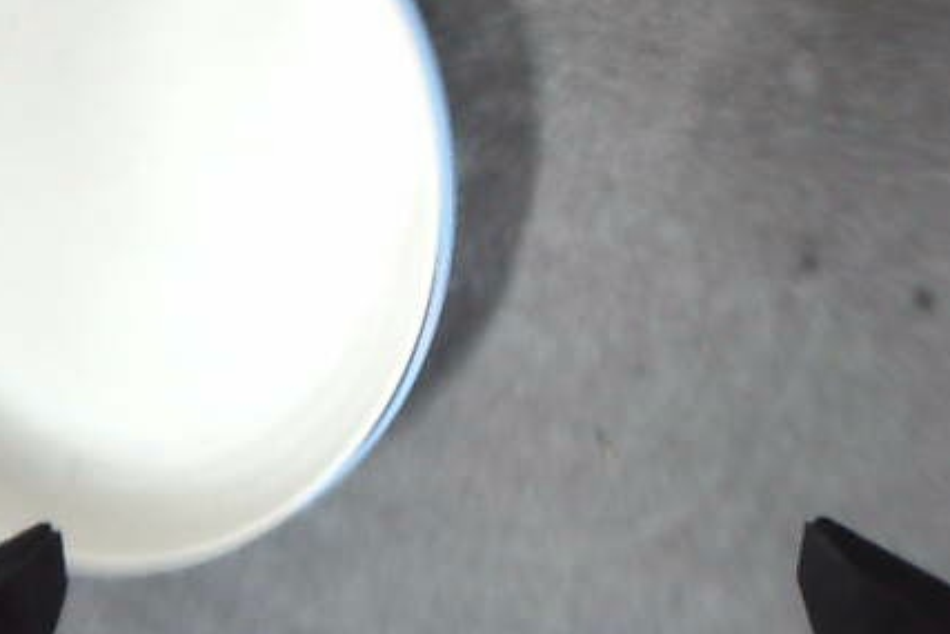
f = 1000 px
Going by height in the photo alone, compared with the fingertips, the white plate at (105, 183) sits higher.
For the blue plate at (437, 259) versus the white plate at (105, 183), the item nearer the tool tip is the blue plate.
